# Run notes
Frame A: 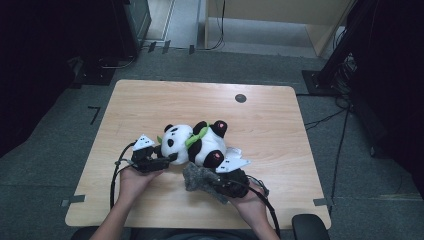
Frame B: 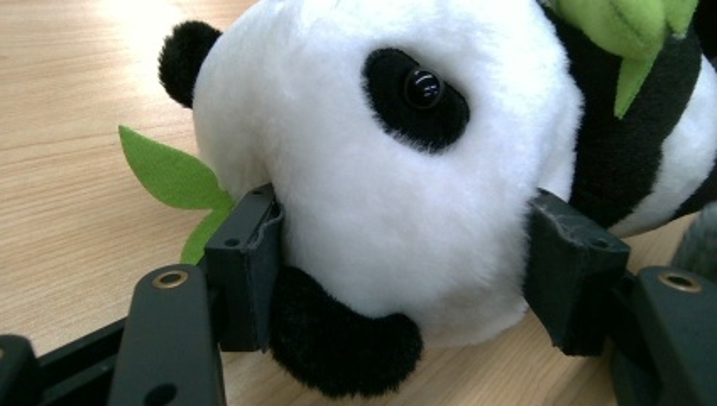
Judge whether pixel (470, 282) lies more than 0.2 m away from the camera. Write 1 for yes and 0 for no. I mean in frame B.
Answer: 0
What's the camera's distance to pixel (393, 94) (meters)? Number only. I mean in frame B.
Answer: 0.091
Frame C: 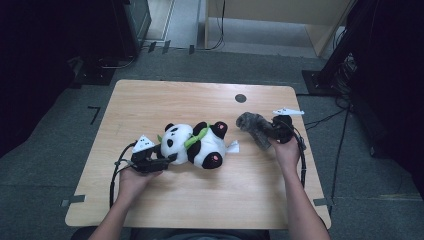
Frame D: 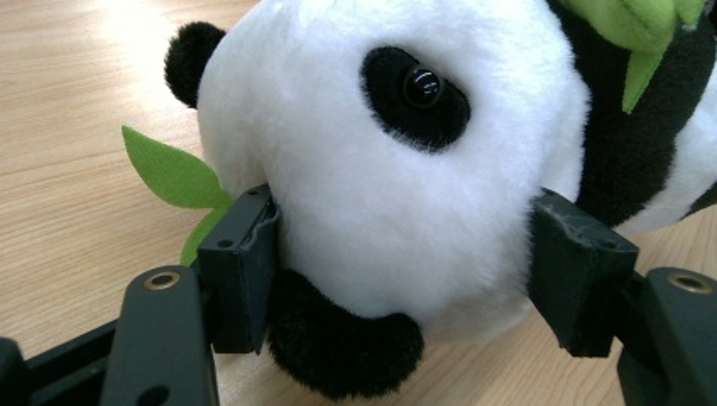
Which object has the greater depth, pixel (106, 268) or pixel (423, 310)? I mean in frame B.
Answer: pixel (106, 268)
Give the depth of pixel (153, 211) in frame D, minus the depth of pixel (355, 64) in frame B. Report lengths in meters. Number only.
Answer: 0.064
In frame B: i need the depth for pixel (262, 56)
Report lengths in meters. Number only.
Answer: 0.096
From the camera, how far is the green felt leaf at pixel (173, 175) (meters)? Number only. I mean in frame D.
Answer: 0.120
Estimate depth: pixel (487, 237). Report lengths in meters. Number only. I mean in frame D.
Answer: 0.086
